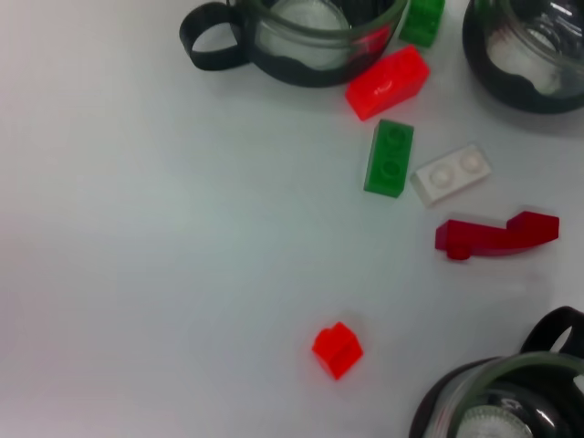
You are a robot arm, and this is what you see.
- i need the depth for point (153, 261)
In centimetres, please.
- About 23 centimetres
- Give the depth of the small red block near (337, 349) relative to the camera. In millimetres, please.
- About 218 millimetres
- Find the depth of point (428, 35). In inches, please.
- About 10 inches
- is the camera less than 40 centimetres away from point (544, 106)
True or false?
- True
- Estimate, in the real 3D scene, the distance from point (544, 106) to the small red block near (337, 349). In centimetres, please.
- About 14 centimetres
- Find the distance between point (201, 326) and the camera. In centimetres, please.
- About 22 centimetres
